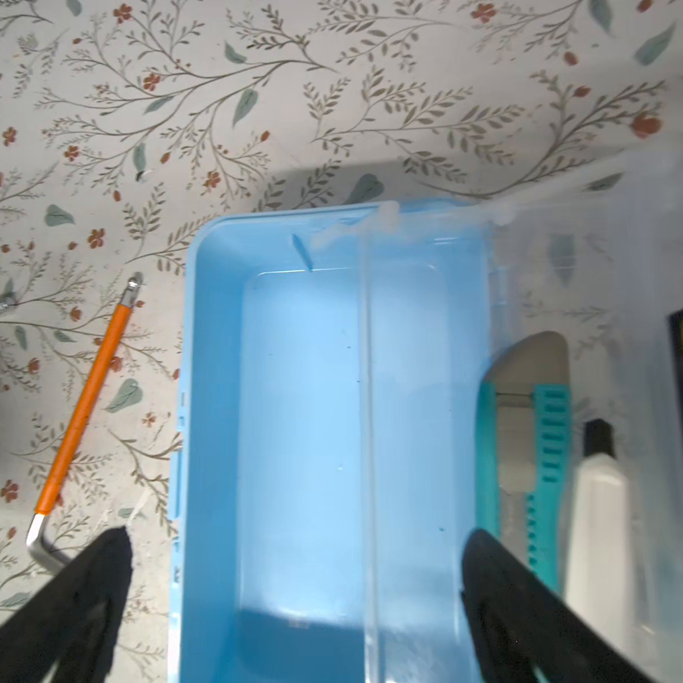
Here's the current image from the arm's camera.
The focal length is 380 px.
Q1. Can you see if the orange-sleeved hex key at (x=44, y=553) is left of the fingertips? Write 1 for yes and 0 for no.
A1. 1

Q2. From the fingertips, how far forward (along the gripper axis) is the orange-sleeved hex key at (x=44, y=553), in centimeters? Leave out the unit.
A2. 12.8

